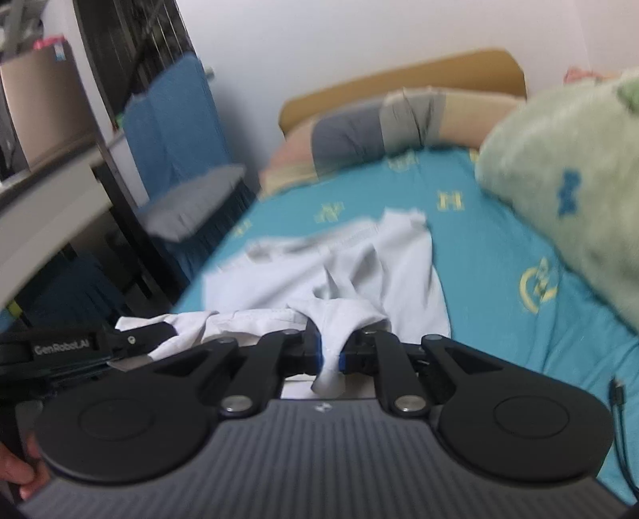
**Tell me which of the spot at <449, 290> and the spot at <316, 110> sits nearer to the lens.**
spot at <449, 290>

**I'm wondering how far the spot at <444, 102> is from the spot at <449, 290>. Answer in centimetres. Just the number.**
46.4

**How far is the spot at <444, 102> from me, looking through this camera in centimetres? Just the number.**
54.5

